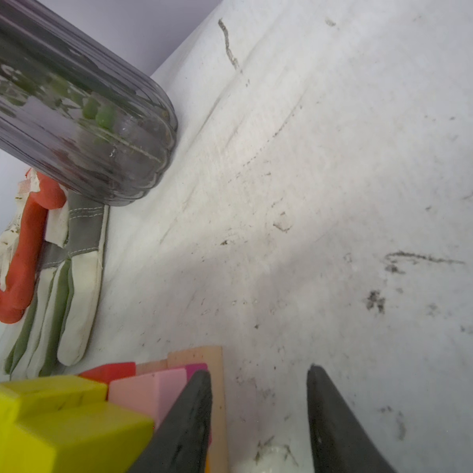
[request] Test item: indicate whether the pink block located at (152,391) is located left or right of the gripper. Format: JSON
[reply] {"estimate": "left"}
